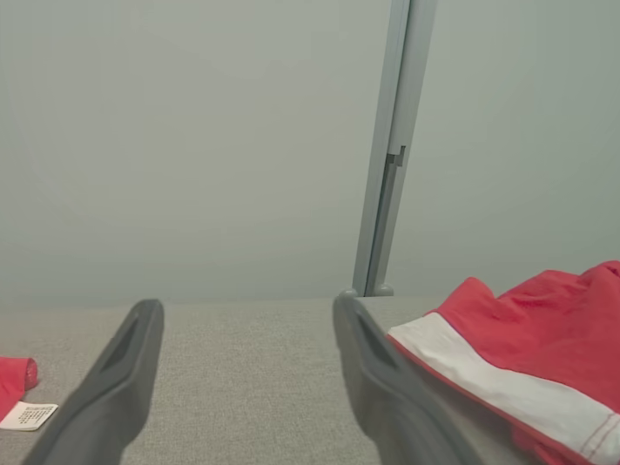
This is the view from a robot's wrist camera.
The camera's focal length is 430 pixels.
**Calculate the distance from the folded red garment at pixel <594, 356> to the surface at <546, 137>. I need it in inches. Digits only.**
24.8

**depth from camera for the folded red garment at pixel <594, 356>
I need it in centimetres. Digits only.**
27.7

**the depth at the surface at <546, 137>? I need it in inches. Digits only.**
32.0

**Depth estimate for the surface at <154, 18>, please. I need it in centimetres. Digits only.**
57.6

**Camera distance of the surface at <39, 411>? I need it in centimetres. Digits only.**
25.4

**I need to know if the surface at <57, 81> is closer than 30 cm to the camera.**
No

